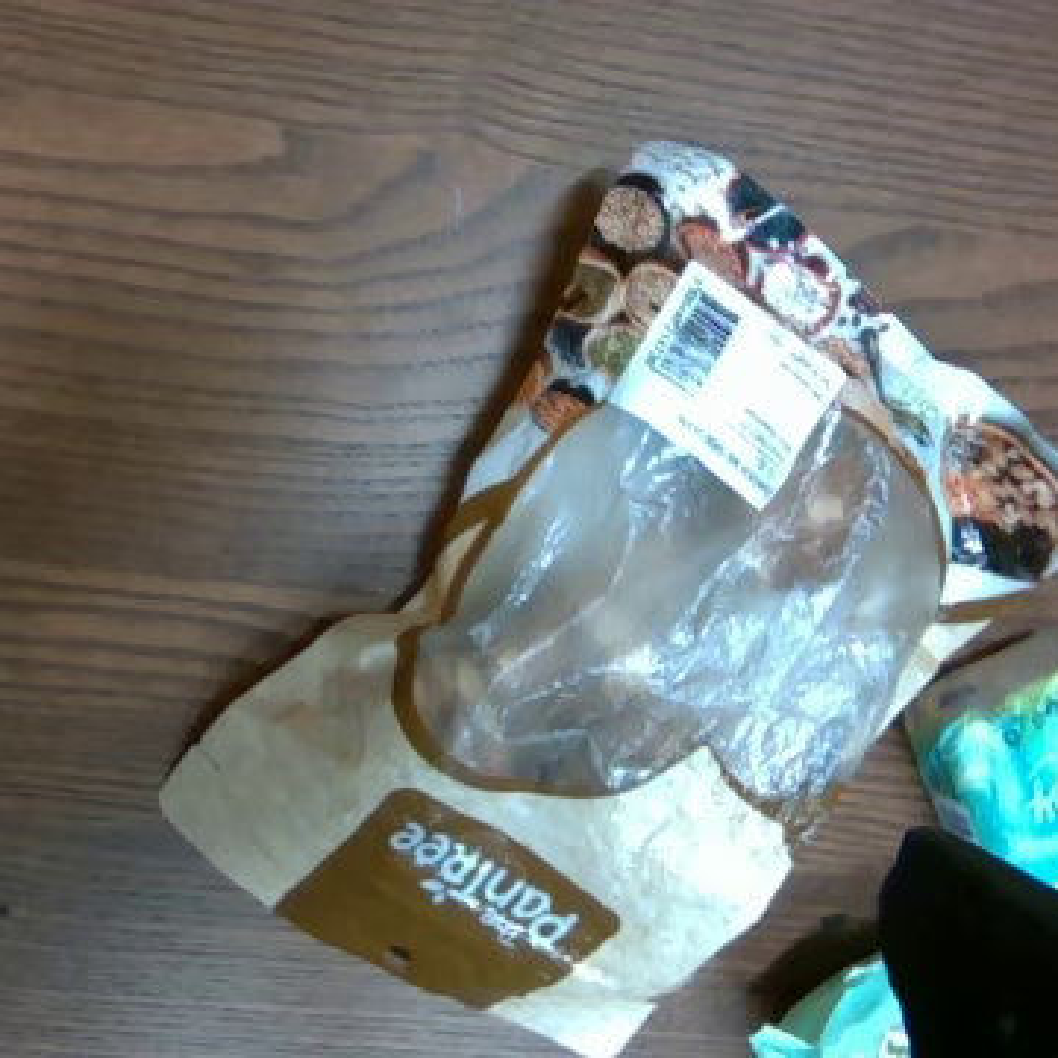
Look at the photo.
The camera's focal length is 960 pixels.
3D dist the white barcode sticker near x=727, y=371 to the brown paper bag near x=448, y=865 = 0.135 m
the white barcode sticker measured width = 0.045 m
depth at the brown paper bag = 0.231 m
